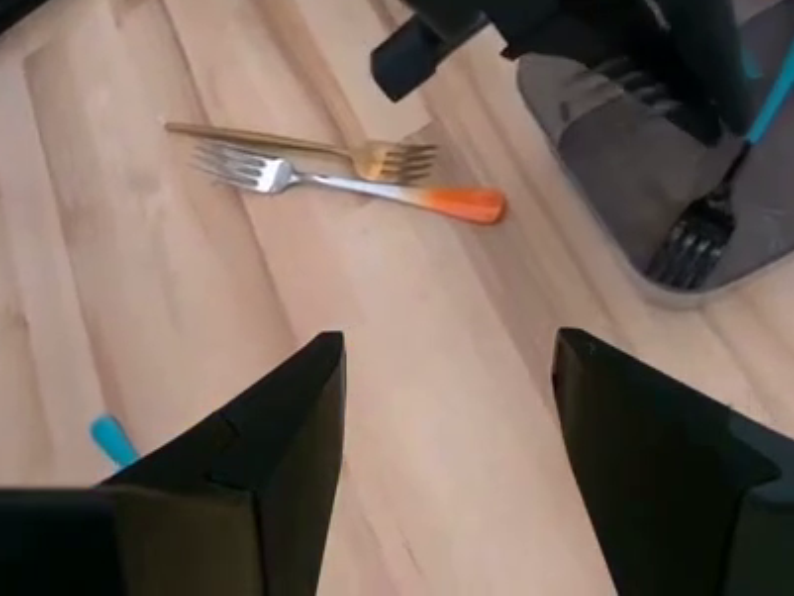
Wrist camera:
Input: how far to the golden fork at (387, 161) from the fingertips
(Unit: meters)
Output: 0.294m
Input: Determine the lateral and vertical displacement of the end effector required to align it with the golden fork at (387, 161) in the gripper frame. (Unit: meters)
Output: left by 0.018m and down by 0.036m
